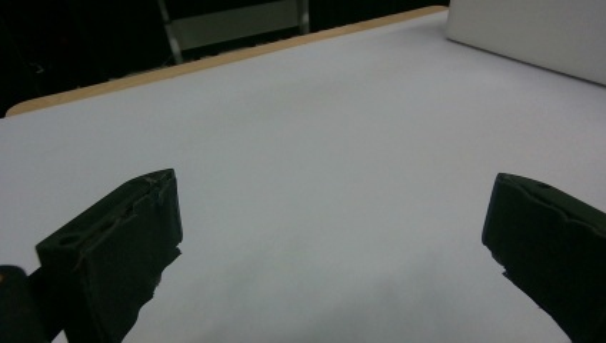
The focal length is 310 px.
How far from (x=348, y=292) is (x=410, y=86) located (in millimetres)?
258

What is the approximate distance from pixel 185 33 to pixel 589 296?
1.782 meters

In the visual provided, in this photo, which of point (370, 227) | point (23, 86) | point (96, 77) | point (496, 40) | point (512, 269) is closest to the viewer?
point (512, 269)

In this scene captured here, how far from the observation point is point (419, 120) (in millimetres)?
290

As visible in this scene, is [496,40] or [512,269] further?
[496,40]

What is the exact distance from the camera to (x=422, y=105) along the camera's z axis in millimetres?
311

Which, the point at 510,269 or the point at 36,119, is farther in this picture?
the point at 36,119

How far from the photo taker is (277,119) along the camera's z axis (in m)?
0.304

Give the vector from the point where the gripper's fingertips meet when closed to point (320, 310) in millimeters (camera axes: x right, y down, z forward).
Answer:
(-1, 63, 44)

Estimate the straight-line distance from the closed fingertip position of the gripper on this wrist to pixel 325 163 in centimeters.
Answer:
13.5

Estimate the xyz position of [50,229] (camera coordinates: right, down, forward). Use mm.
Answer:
(-169, 38, 206)

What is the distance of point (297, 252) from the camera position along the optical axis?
18.5 cm

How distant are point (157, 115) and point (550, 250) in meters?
0.335

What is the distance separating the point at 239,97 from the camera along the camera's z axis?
343 mm

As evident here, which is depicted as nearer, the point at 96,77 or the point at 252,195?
the point at 252,195

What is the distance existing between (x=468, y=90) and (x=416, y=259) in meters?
0.235

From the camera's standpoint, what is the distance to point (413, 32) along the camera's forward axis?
1.603 ft

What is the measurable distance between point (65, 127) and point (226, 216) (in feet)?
0.747

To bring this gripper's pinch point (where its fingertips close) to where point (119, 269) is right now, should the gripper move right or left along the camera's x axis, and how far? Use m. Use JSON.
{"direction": "left", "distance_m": 0.048}

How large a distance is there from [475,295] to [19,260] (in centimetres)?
26.4

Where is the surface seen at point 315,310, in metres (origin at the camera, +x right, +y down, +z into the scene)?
(0.006, 0.071, 0.158)

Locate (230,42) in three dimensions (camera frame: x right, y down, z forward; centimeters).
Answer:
(-41.4, -74.5, 177.3)

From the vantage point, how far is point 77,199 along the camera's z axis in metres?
0.228

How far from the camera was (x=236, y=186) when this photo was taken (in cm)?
23.2

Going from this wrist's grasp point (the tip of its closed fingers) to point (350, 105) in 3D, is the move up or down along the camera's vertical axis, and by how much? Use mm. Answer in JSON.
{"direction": "up", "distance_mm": 76}

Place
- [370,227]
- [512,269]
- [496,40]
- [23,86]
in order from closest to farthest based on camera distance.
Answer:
[512,269] → [370,227] → [496,40] → [23,86]

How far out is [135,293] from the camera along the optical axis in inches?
2.75
